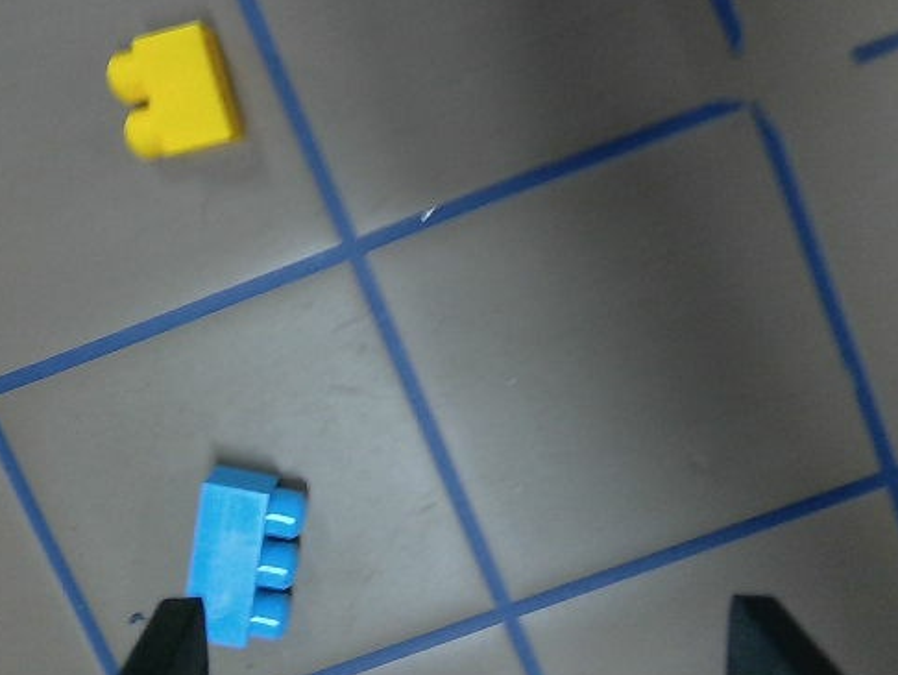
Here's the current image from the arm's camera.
Q: Is the yellow block at <169, 74> further left than the gripper is? Reply YES or NO.
A: YES.
Q: Vertical offset of the yellow block at <169, 74> w.r.t. gripper axis, tool frame.
A: Up: 14.4 cm.
Q: Is the blue block at <250, 518> less than 20 cm from the gripper's fingertips? Reply YES or NO.
A: NO.
Q: Advance the TCP 62 cm along its approach direction: would it remain short of the yellow block at <169, 74>? Reply YES or NO.
A: NO.
